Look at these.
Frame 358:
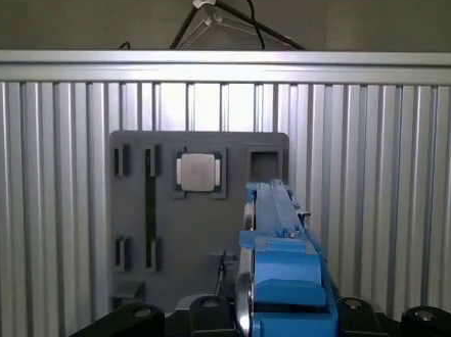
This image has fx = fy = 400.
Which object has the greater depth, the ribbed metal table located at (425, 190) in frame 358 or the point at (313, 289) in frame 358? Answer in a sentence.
Of the ribbed metal table located at (425, 190) in frame 358 and the point at (313, 289) in frame 358, the camera is farther from the ribbed metal table located at (425, 190) in frame 358.
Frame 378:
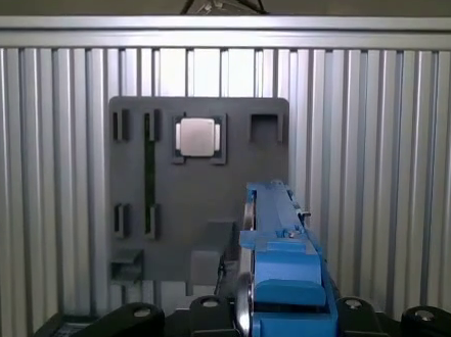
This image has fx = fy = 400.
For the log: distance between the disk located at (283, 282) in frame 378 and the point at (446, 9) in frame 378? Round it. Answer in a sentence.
distance from the disk located at (283, 282) in frame 378 to the point at (446, 9) in frame 378 is roughly 133cm
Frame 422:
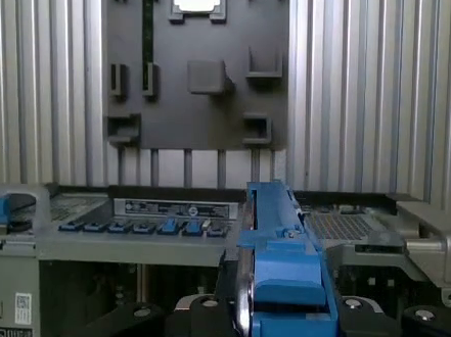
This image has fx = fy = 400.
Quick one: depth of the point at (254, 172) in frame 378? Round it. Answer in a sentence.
The distance from the camera to the point at (254, 172) in frame 378 is 46cm.
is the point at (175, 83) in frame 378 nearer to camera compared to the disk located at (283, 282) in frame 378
Nope
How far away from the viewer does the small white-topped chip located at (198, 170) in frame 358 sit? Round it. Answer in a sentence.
Looking through the camera, the small white-topped chip located at (198, 170) in frame 358 is about 45cm away.
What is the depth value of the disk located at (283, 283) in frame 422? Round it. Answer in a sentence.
Relative to the camera, the disk located at (283, 283) in frame 422 sits at a depth of 10cm.
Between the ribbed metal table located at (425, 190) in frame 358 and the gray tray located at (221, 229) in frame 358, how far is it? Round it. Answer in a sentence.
The gray tray located at (221, 229) in frame 358 and the ribbed metal table located at (425, 190) in frame 358 are 24cm apart.
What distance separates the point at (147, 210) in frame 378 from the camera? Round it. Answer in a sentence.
The camera sees the point at (147, 210) in frame 378 at a depth of 45cm.
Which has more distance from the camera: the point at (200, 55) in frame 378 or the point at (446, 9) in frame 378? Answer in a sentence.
Of the point at (446, 9) in frame 378 and the point at (200, 55) in frame 378, the one farther from the camera is the point at (446, 9) in frame 378.
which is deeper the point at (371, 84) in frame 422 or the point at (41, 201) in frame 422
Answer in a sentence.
Comparing the point at (371, 84) in frame 422 with the point at (41, 201) in frame 422, the object at greater depth is the point at (371, 84) in frame 422.
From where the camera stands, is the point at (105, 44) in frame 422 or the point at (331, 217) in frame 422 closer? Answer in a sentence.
For the point at (105, 44) in frame 422 versus the point at (331, 217) in frame 422, closer to the camera is the point at (331, 217) in frame 422.
